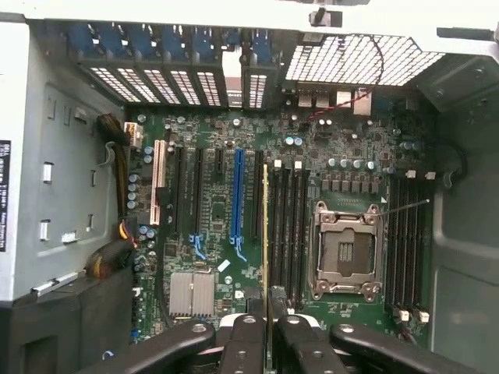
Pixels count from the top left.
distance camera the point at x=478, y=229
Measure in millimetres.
By my estimate, the point at x=478, y=229 is 267 mm from the camera.

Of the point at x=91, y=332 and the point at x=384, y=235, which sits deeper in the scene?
Of the point at x=91, y=332 and the point at x=384, y=235, the more remote from the camera is the point at x=384, y=235.

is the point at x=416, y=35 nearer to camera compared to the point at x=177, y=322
yes

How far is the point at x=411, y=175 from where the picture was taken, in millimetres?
The z-distance from the camera to the point at x=411, y=175 is 307 mm.

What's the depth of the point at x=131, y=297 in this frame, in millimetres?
From the lens, the point at x=131, y=297 is about 315 mm away.

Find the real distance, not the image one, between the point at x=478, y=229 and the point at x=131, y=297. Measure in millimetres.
The estimated distance from the point at x=131, y=297 to the point at x=478, y=229 is 334 mm.

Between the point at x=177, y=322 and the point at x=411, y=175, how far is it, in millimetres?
The vector from the point at x=411, y=175 to the point at x=177, y=322 has a length of 281 mm.

